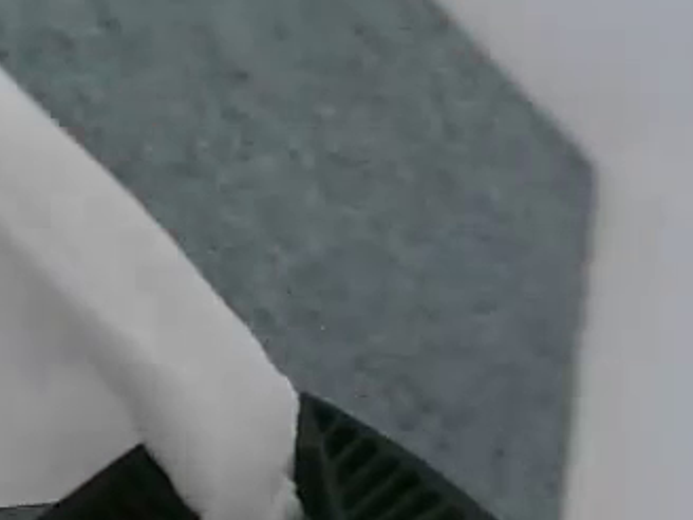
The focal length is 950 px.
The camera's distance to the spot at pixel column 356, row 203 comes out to 512 millimeters.
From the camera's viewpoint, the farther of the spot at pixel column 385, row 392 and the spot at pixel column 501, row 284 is the spot at pixel column 501, row 284.
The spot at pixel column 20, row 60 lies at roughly 374 millimeters from the camera.
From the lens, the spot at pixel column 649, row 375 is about 575 millimeters away.
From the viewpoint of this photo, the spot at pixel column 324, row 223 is 491 millimeters away.
